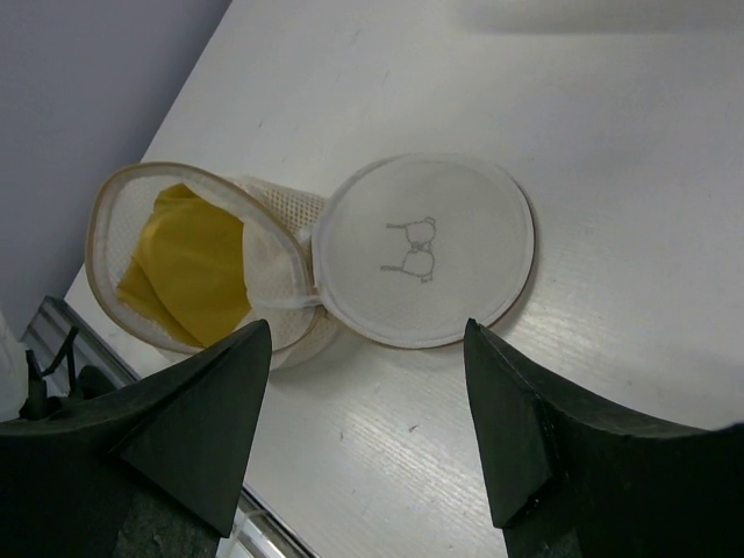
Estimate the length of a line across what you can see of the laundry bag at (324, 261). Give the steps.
Actual span ~ 31.6 cm
Endpoints: (86, 268), (532, 255)
Apparent span = sqrt((532 - 86)**2 + (268 - 255)**2) = 446 px
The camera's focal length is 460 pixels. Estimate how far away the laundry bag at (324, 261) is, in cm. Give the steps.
Depth = focal length * actual span / apparent span = 460 * 31.6 / 446 = 32.6 cm
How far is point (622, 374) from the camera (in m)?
0.259
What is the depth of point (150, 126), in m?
0.682
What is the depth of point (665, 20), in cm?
31.9
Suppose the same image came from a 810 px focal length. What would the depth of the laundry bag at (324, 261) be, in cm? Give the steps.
Depth = focal length * actual span / apparent span = 810 * 31.6 / 446 = 57.4 cm
